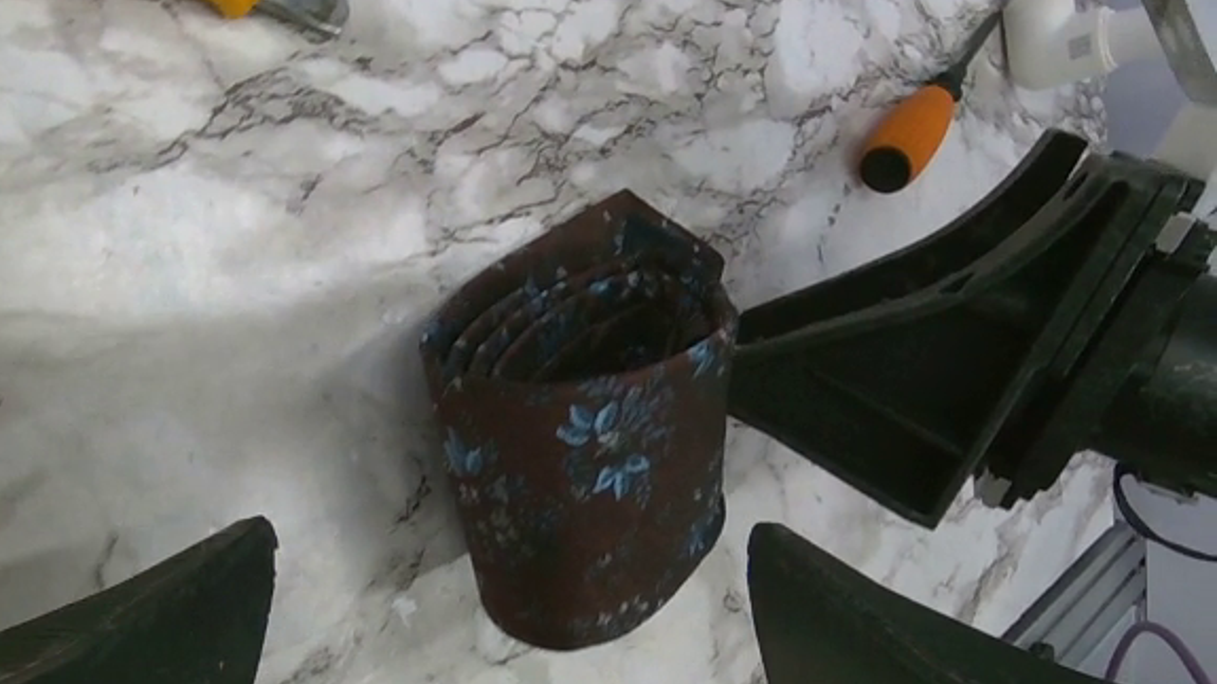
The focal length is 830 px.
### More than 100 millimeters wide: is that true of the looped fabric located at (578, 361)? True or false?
False

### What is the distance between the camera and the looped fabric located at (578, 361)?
Approx. 21.5 centimeters

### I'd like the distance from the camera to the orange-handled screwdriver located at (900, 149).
Approx. 34.9 centimeters

